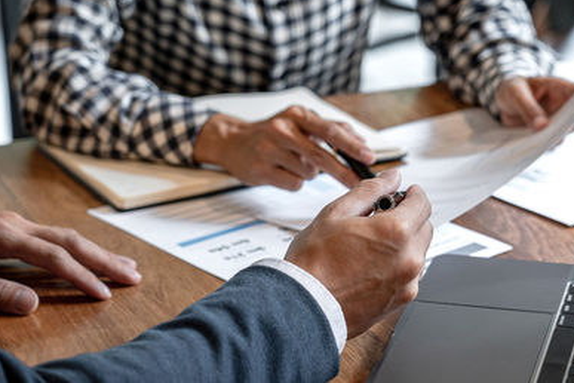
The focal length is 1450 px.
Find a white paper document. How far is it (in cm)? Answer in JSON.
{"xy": [246, 235], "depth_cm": 98.1}
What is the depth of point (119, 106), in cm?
112.3
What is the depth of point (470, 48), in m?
1.286
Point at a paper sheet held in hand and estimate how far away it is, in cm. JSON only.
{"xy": [441, 162], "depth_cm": 109.5}
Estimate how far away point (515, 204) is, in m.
1.030
